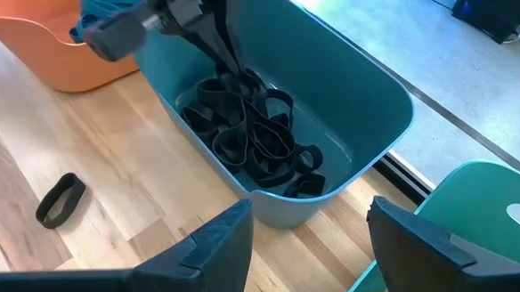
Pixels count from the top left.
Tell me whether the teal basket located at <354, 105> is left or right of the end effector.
right
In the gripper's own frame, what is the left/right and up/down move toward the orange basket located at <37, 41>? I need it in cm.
left 26.5 centimeters and up 6.7 centimeters
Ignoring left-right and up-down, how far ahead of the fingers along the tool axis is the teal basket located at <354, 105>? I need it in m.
0.251 meters
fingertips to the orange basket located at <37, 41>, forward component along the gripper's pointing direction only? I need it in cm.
21.9 centimeters
